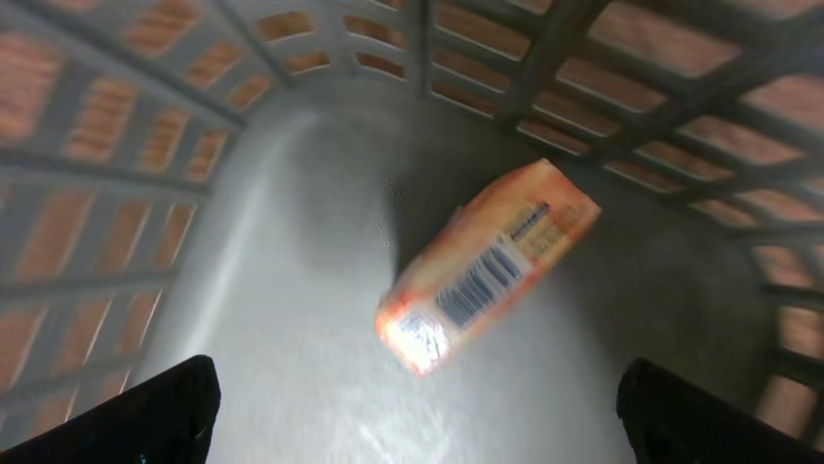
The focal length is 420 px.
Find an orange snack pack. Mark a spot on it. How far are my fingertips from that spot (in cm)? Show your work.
Where the fingertips would meet: pixel (410, 381), depth ≈ 9.5 cm
Orange snack pack: pixel (510, 233), depth ≈ 12.7 cm
Ahead = object depth − fingertip depth = 12.7 − 9.5 = 3.2 cm
Right of the fingertips ≈ 3.0 cm
Down from the fingertips ≈ -3.3 cm
Distance = √(ahead² + right² + down²) = √(3.2² + 3.0² + (-3.3)²) = 5.5 cm
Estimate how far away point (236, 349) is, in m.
0.182
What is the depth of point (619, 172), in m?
0.154
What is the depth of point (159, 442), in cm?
7.7
